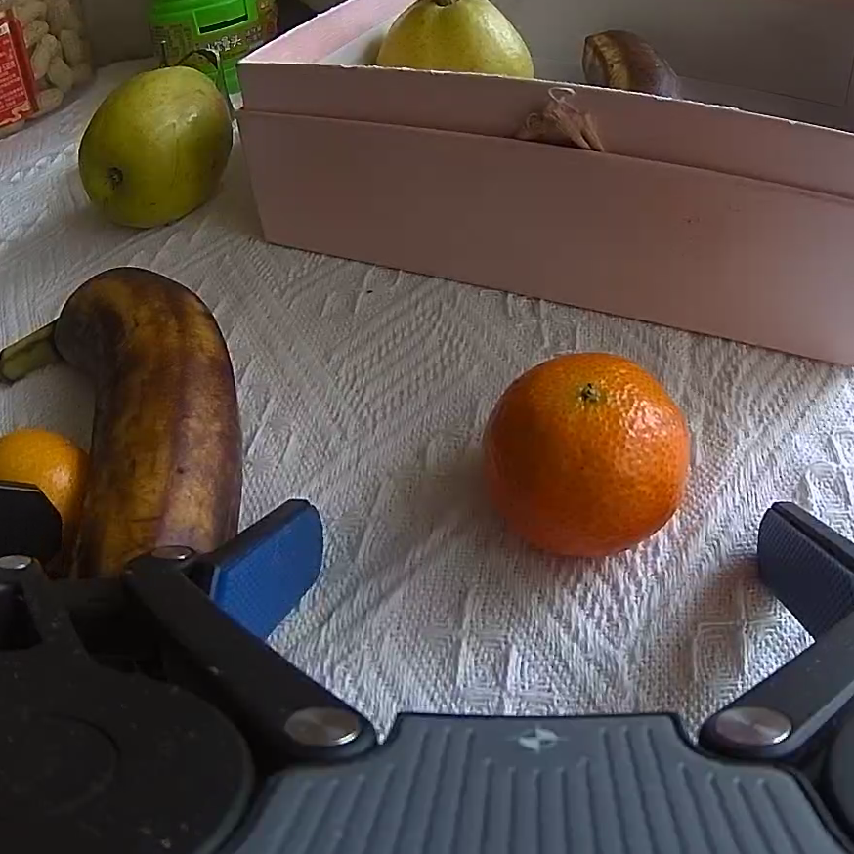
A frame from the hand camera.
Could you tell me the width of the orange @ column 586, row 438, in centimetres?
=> 4.0
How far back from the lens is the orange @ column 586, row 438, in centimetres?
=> 13.2
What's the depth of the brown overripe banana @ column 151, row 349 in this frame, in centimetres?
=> 15.3
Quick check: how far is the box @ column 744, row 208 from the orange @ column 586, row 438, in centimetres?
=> 7.6
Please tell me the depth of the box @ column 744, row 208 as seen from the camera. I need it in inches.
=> 6.8
